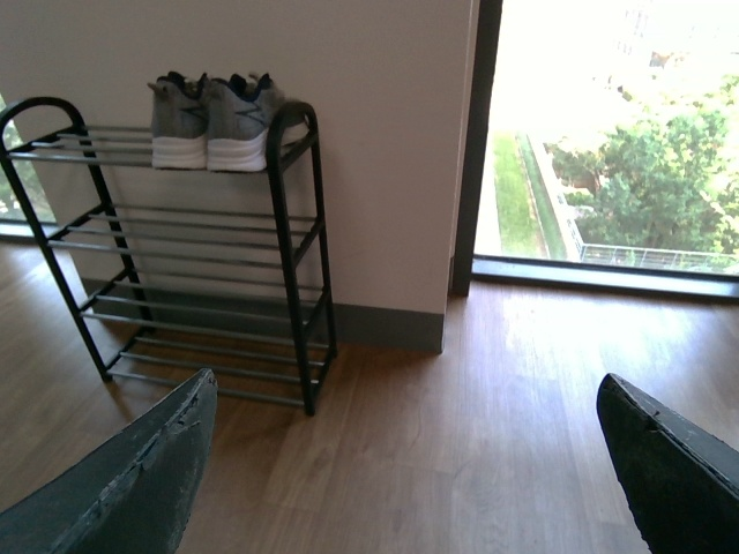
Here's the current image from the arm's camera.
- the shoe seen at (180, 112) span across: 3.0 in
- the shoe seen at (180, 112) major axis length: 5.4 in
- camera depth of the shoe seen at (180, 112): 25.4 in
